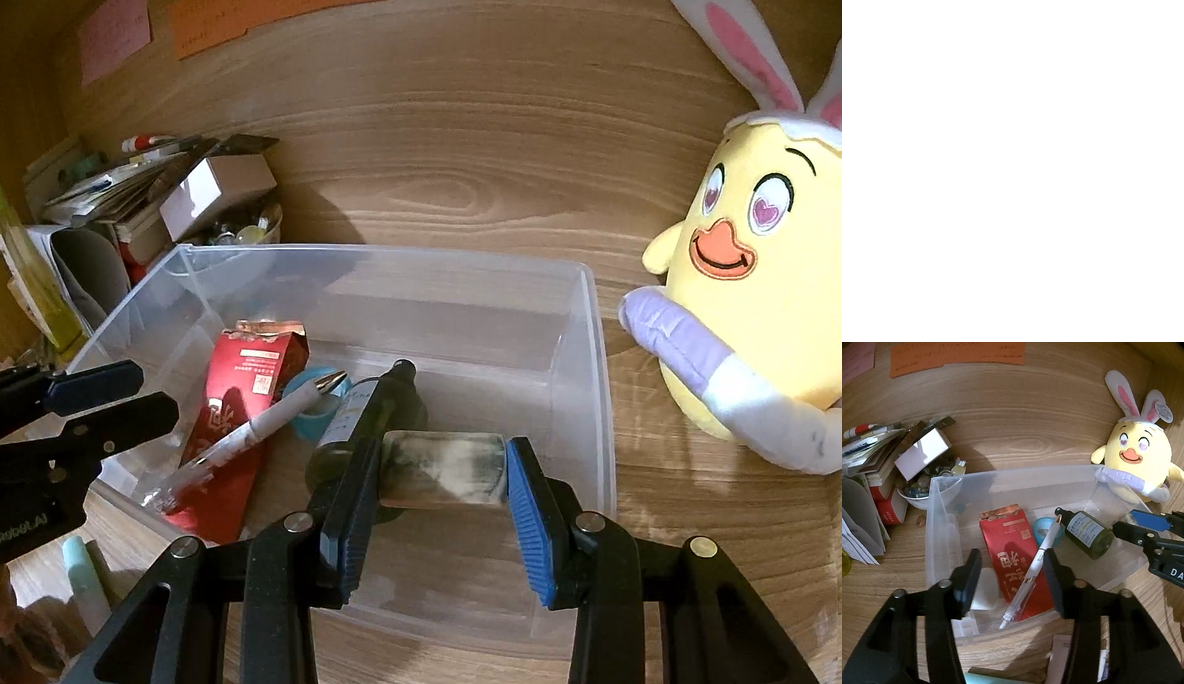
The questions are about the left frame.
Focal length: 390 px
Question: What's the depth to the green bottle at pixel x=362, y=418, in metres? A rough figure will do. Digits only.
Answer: 0.15

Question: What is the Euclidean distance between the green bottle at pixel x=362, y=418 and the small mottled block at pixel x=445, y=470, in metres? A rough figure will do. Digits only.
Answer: 0.05

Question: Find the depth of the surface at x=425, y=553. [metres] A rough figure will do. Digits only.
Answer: 0.15

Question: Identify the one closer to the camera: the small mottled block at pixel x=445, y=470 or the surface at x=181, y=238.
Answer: small mottled block at pixel x=445, y=470

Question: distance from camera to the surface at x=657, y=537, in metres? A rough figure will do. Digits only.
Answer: 0.14

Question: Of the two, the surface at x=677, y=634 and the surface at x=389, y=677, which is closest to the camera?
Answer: surface at x=677, y=634

